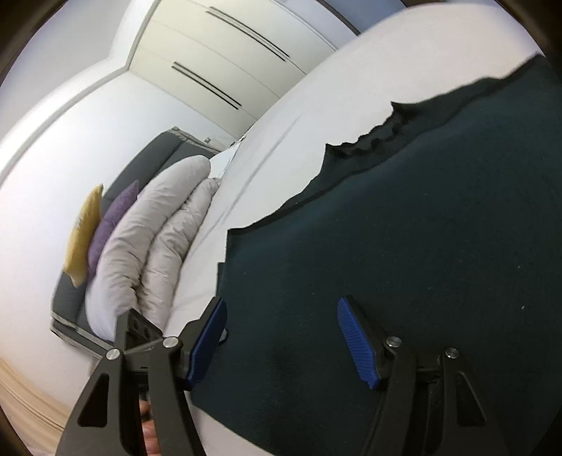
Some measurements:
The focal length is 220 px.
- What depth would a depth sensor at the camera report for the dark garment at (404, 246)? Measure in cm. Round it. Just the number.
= 11
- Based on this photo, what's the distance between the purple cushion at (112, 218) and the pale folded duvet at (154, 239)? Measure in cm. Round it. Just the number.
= 24
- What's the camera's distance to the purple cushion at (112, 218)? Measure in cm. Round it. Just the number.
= 67
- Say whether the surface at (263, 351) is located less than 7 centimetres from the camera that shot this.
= no
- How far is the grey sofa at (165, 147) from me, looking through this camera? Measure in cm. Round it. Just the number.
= 158
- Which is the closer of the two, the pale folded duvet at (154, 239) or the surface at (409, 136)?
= surface at (409, 136)
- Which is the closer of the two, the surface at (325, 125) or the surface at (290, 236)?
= surface at (290, 236)
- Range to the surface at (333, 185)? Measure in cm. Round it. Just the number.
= 20
